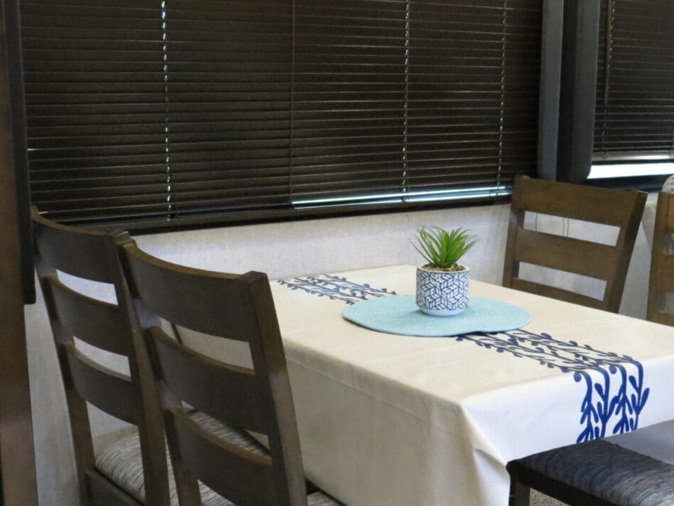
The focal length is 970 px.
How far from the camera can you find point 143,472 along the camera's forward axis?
1.88 meters

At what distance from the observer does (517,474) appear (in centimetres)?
215

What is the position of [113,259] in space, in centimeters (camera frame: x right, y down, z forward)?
(-36, 1, 162)

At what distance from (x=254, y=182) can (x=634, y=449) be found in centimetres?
109

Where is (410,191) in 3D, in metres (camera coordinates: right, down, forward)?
(0.20, -0.17, 2.68)

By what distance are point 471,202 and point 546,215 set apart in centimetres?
27

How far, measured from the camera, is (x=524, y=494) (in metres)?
2.30

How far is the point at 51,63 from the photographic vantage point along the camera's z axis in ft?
6.91

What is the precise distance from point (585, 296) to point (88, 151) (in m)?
1.26

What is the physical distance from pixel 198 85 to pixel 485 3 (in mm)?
917

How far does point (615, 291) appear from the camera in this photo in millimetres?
2368

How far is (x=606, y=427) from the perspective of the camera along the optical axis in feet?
5.18

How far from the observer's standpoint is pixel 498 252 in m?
2.87

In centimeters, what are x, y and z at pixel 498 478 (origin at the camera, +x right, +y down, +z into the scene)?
(24, 33, 140)

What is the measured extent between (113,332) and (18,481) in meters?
0.62

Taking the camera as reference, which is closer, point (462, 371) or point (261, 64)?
point (462, 371)

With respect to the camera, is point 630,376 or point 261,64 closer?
point 630,376

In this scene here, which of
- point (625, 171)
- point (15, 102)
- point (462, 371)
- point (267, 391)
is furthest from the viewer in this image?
point (625, 171)

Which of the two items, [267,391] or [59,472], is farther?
[59,472]

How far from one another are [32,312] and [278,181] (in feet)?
2.18

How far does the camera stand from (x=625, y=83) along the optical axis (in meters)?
3.13

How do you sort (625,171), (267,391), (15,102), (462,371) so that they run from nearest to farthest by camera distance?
(267,391) < (462,371) < (15,102) < (625,171)

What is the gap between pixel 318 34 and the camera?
2.45 metres
